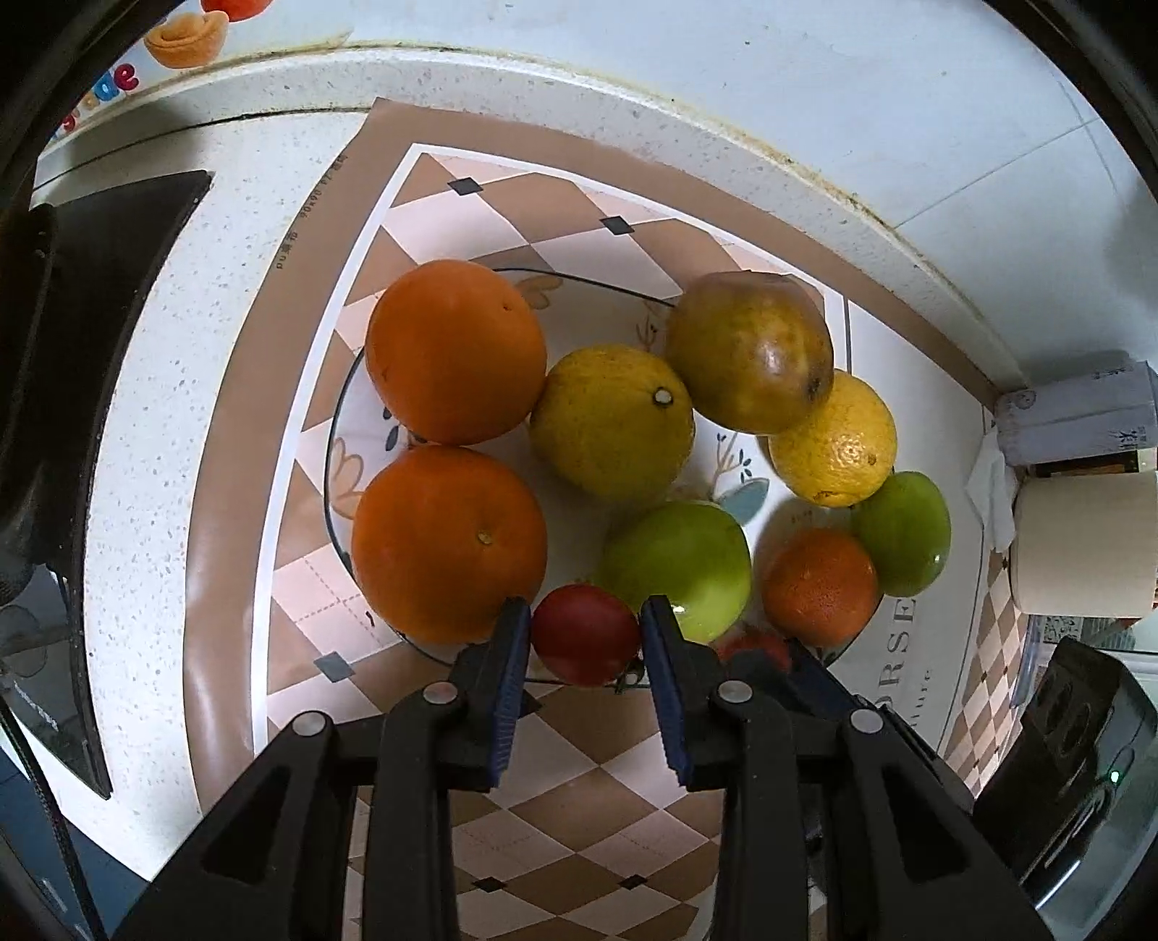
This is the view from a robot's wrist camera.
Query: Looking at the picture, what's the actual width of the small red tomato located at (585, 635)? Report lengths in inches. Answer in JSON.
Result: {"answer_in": 1.1}
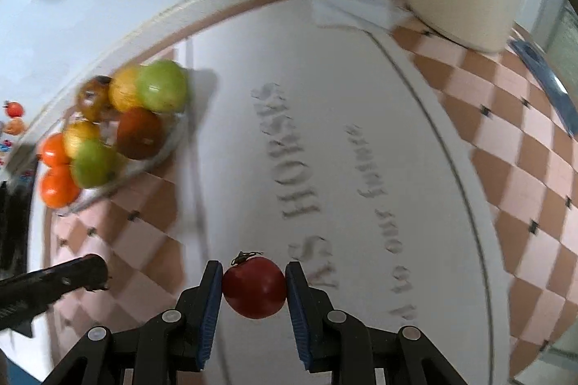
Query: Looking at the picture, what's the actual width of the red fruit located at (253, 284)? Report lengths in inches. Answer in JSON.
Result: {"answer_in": 1.2}
